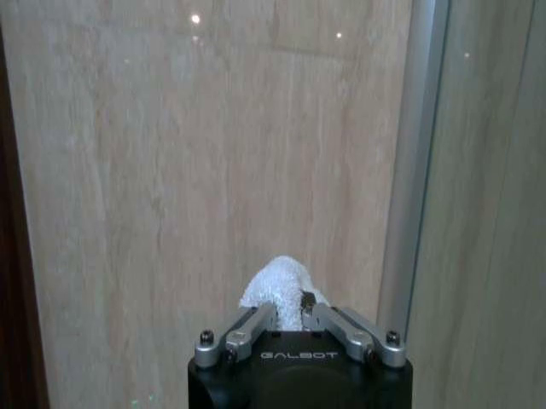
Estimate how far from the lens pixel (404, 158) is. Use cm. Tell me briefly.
In camera coordinates, pixel (404, 158) has a depth of 41.8 cm.
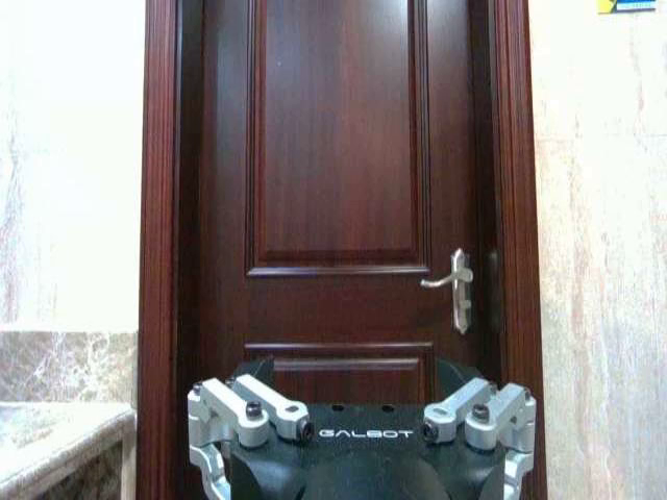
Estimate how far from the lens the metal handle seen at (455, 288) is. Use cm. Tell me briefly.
In camera coordinates, the metal handle seen at (455, 288) has a depth of 78.9 cm.
